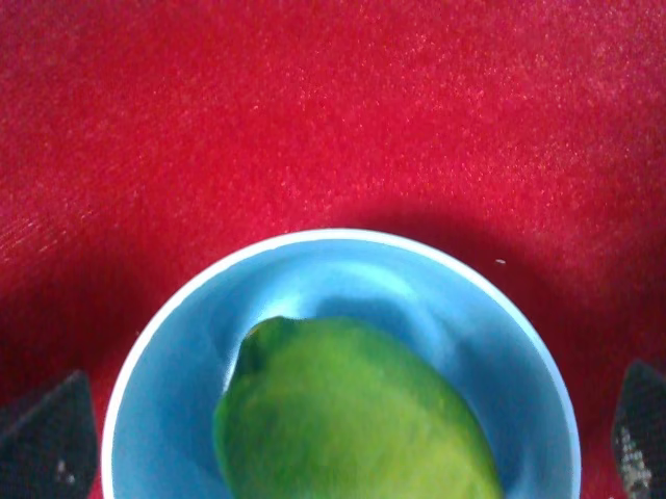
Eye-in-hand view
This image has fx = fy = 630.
Relative to the end effector, the blue bowl at 393,283 falls on the right.
The axial distance from the jaws to the blue bowl at 393,283 is 7.3cm.
